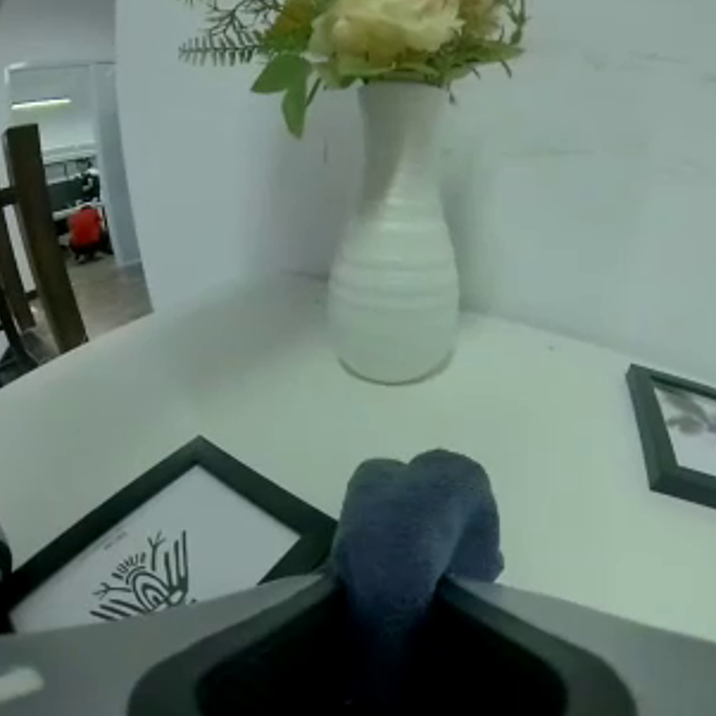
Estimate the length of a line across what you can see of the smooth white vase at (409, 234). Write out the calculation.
Real size ≈ 7.2 cm
Edges: (343, 234), (450, 234)
Apparent size = 450 − 343 = 107 px
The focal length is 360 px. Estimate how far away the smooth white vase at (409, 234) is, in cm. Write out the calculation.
Depth = focal length × real size ÷ apparent size = 360 × 7.2 ÷ 107 = 24.2 cm
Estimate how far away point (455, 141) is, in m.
0.33
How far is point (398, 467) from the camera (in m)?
0.12
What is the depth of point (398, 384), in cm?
27.5
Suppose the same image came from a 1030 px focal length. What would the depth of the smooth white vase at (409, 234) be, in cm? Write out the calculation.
Depth = focal length × real size ÷ apparent size = 1030 × 7.2 ÷ 107 = 69.3 cm
